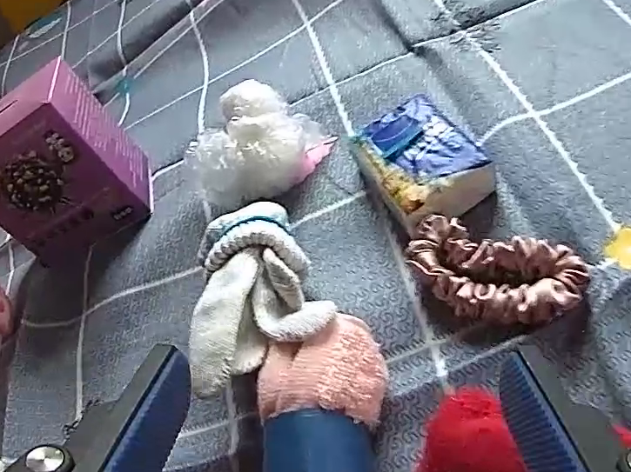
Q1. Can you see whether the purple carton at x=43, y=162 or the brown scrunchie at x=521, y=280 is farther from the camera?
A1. The purple carton

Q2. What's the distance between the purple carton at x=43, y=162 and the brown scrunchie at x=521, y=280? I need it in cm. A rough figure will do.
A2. Roughly 29cm

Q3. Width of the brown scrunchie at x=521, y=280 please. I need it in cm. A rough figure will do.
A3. Roughly 4cm

